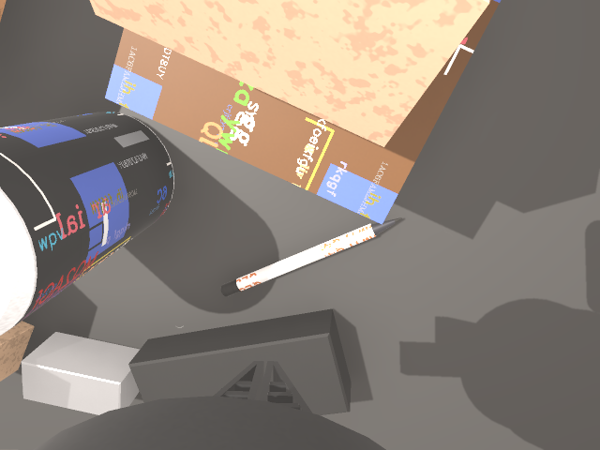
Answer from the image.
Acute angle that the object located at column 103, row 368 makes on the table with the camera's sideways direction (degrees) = 9
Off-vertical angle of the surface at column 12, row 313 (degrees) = 45
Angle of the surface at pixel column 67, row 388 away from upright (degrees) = 90
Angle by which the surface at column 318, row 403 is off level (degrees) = 0
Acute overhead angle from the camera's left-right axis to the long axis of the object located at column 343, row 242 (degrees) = 26
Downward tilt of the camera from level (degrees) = 70
